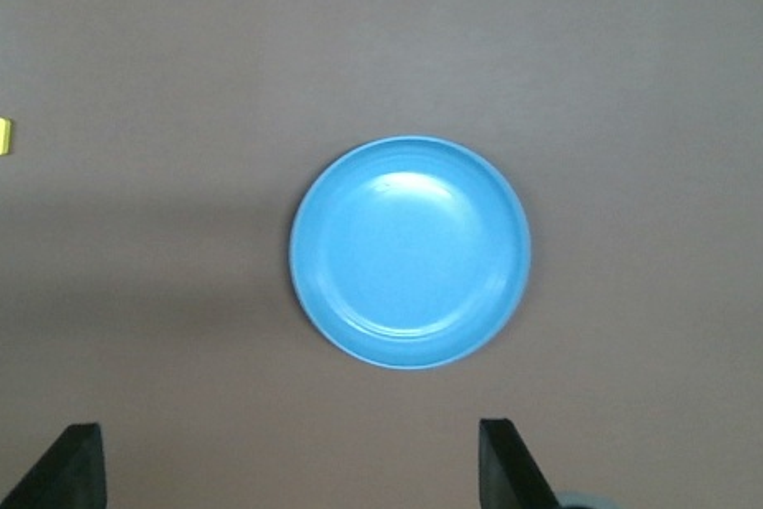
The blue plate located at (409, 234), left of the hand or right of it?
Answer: Right.
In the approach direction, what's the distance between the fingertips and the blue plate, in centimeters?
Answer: Roughly 38.5 cm.
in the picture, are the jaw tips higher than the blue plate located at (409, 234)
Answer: No.
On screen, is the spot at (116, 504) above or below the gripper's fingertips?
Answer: Below.
